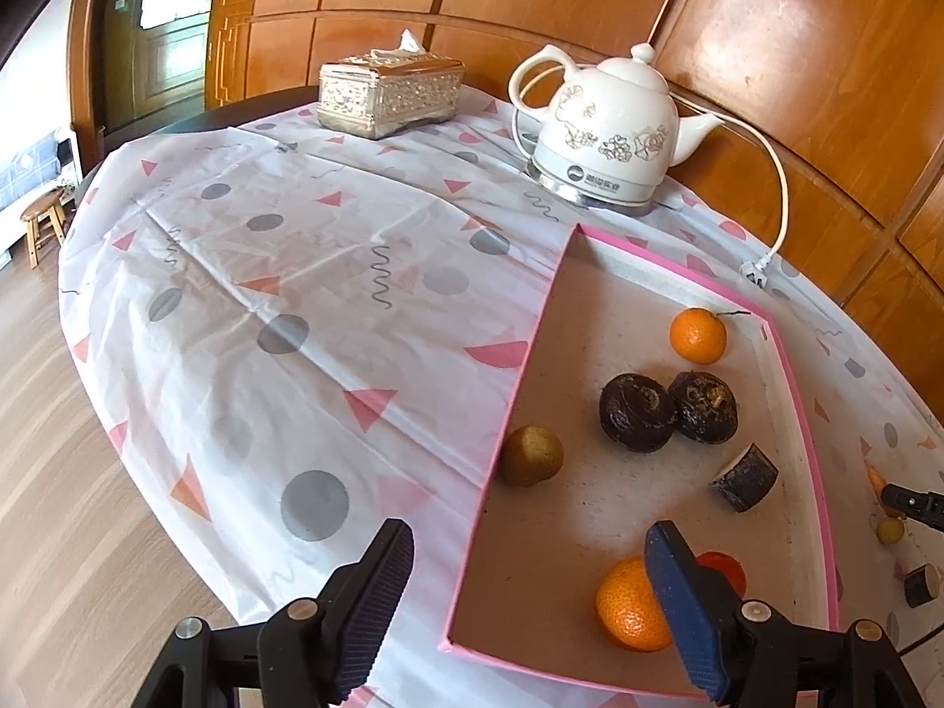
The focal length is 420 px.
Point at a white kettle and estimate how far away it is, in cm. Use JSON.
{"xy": [612, 135], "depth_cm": 33.5}
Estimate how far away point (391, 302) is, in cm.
23.4
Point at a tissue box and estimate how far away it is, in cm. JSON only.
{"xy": [373, 94], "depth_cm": 34.8}
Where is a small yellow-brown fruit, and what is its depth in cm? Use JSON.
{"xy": [532, 455], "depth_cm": 16.7}
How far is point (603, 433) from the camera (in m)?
0.214
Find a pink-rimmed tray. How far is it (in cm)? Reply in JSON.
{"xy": [544, 543], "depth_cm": 17.0}
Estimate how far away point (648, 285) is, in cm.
31.8
